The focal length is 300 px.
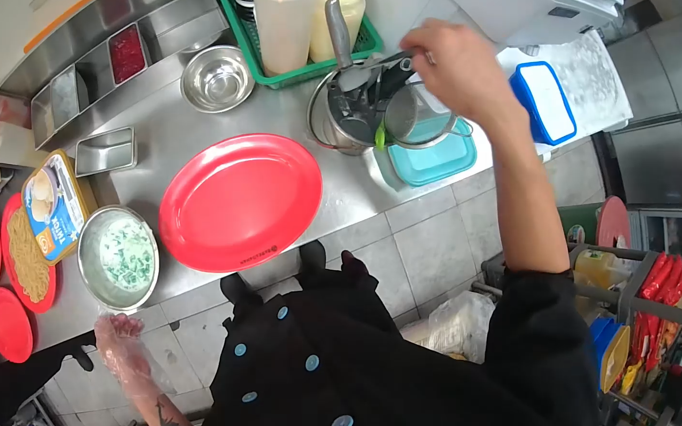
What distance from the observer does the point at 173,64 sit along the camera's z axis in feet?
1.529

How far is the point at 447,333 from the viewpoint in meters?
1.086

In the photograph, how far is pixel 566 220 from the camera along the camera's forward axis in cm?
143.5

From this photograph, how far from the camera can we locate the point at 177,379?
47.60 inches

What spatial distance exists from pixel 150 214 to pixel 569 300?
0.635 metres

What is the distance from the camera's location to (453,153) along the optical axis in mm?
514

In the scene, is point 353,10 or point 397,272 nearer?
point 353,10

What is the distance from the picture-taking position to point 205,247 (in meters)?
0.457

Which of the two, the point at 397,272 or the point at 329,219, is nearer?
the point at 329,219

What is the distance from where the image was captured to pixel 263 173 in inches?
18.65

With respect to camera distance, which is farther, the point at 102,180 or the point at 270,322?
the point at 102,180

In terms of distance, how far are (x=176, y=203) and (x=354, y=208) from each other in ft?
1.014

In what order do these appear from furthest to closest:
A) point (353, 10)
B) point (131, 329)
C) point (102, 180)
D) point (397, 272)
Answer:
point (397, 272) → point (102, 180) → point (131, 329) → point (353, 10)

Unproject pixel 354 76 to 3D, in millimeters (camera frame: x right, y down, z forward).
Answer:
(23, -186, 373)

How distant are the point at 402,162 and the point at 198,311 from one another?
1249mm

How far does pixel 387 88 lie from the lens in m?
0.414

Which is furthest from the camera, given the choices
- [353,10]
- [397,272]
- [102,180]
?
[397,272]

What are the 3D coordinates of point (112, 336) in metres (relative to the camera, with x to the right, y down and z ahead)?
(-0.348, 0.186, 0.325)

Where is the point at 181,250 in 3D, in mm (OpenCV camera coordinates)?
(-269, 61, 449)

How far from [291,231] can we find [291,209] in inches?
1.43

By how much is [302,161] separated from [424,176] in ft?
0.695

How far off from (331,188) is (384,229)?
0.923m

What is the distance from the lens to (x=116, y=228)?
16.54 inches
